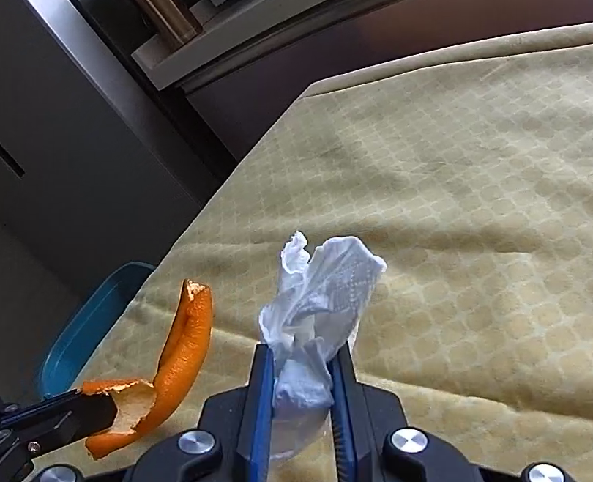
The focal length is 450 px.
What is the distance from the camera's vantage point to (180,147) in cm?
78.3

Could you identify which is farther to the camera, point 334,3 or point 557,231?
point 334,3

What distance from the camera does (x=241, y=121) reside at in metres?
0.74

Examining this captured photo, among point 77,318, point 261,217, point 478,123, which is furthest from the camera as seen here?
point 77,318

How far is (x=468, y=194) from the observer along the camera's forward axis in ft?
0.68

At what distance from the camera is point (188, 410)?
0.701ft

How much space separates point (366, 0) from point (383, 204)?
384mm

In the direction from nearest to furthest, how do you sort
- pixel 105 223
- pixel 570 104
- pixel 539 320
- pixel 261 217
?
pixel 539 320
pixel 570 104
pixel 261 217
pixel 105 223

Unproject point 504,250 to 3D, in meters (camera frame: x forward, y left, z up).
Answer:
(0.173, -0.087, -0.004)

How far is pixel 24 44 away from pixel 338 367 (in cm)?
80.6

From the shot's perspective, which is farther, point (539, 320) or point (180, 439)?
point (539, 320)

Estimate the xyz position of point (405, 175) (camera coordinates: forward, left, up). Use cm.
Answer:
(24.7, -6.2, 3.7)

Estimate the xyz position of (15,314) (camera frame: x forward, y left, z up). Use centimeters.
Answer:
(131.5, 96.8, -24.9)

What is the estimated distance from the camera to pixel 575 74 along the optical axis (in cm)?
21.9

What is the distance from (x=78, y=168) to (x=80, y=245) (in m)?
0.38

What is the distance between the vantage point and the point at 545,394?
0.406ft

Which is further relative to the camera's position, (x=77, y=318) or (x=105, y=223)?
(x=105, y=223)

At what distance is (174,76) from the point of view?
2.306 ft

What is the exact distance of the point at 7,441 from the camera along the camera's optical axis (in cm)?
13.6

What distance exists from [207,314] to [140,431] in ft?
0.19

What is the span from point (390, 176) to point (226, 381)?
0.14 metres

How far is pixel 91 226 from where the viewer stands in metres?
1.04

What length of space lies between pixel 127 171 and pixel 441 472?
2.728ft
